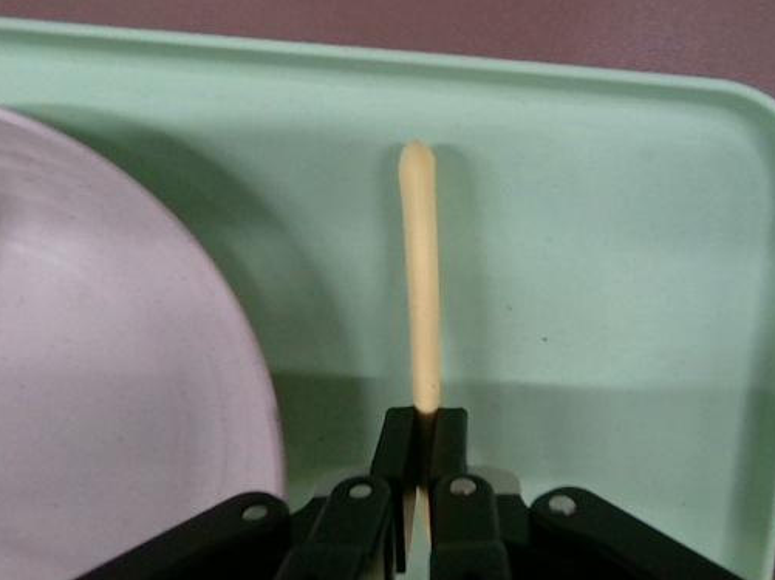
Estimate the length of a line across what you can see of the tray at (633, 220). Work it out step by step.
Real span ≈ 12.3 cm
Edges: (343, 464), (408, 53)
Span in the image = sqrt((408 - 343)^2 + (464 - 53)^2) = 416 px
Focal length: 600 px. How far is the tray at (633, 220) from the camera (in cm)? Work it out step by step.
Distance = focal length * real span / span in the image = 600 * 12.3 / 416 = 17.7 cm
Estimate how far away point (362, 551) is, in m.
0.094
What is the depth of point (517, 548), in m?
0.106
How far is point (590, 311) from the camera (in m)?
0.175
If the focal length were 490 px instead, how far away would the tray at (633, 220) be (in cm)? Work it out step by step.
Distance = focal length * real span / span in the image = 490 * 12.3 / 416 = 14.5 cm
